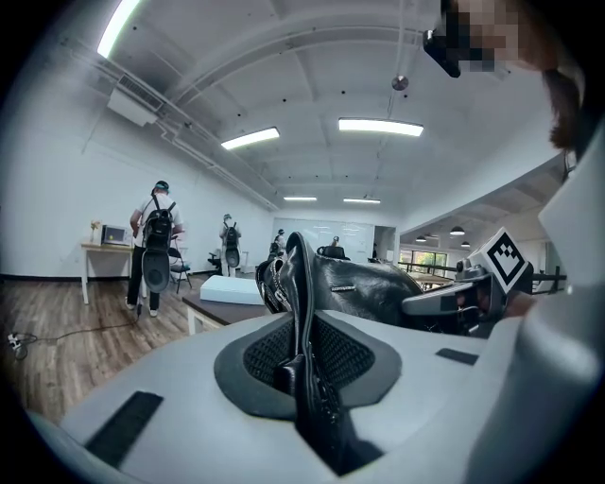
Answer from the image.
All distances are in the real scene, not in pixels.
From the spot at (209, 262) to the spot at (178, 318) it is 2.6 m.
The range from the camera to the spot at (342, 206) is 5.8 m.
The spot at (178, 318) is at a depth of 1.3 m.
Between the spot at (278, 122) and the spot at (294, 179), the one that comes first in depth is the spot at (278, 122).
Seen from the camera, the spot at (311, 211) lies further off than the spot at (420, 168) by about 2.8 m.
